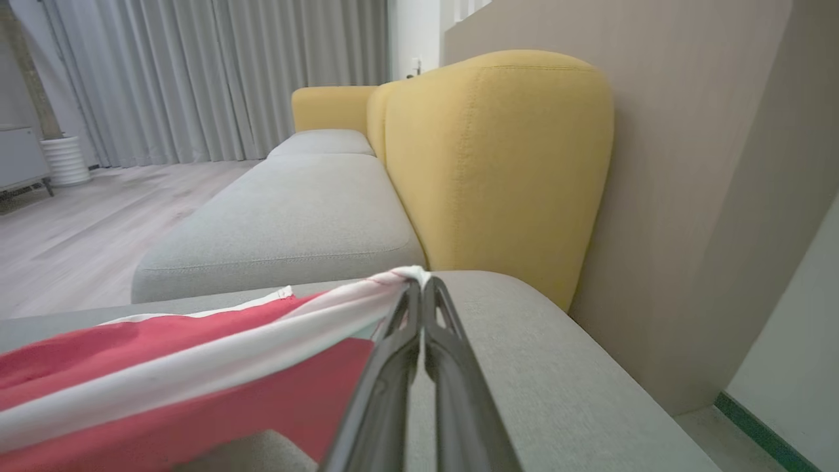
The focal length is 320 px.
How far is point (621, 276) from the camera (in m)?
0.606
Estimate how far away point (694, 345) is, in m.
0.551
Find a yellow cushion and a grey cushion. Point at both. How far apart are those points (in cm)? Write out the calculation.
Yellow cushion: pixel (499, 123), depth ≈ 50.8 cm
Grey cushion: pixel (307, 223), depth ≈ 69.0 cm
Offset across the image ≈ 39.1 cm
Depth offset = 69.0 - 50.8 = 18.2 cm
Total distance = sqrt(offset across the image^2 + depth offset^2) = sqrt(39.1^2 + 18.2^2) = 43.1 cm
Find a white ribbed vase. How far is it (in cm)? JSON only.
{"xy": [62, 151], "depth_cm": 237.7}
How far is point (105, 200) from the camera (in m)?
2.116
